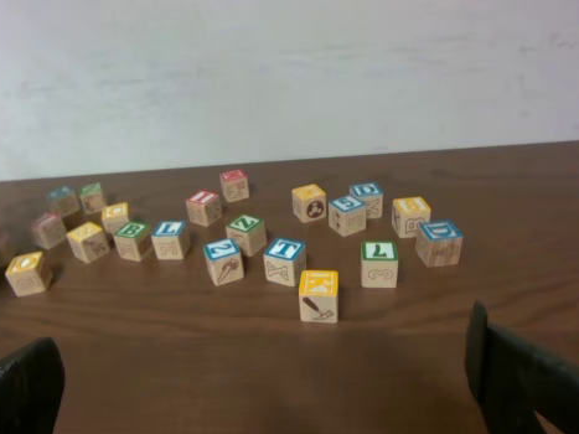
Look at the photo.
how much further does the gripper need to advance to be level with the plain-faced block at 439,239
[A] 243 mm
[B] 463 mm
A
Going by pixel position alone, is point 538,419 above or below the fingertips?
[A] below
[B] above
A
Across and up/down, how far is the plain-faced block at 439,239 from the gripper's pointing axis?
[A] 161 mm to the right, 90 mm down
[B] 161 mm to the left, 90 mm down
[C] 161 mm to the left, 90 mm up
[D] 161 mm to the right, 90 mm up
A
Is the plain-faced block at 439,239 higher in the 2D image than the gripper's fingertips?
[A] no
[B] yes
B
